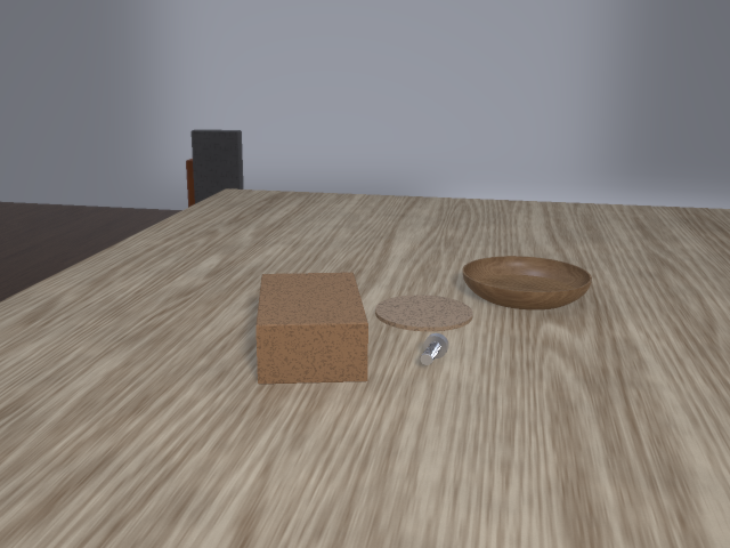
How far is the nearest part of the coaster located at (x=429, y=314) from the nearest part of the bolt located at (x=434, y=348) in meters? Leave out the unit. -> 0.049
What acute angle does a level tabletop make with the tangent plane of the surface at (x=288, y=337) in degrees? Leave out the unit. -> 90
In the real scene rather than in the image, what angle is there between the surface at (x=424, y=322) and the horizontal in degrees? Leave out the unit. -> 2
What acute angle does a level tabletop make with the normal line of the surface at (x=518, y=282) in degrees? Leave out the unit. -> 90
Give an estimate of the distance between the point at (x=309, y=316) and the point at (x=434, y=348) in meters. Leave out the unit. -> 0.102
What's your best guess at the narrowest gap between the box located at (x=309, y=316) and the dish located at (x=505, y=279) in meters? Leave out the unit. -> 0.126
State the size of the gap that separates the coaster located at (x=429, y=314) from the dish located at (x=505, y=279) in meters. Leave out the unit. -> 0.018
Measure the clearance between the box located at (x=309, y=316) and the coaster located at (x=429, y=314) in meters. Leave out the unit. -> 0.024
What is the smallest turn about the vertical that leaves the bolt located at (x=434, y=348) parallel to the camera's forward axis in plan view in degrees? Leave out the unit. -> 20
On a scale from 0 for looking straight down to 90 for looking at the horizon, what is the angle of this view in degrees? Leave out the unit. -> 73
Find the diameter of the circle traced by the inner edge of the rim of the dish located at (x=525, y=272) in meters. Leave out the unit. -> 0.120
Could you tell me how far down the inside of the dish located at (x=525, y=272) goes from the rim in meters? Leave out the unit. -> 0.018
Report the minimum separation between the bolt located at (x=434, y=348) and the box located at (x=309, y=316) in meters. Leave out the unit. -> 0.042
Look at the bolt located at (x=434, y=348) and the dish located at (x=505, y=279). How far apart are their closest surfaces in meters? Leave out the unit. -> 0.122
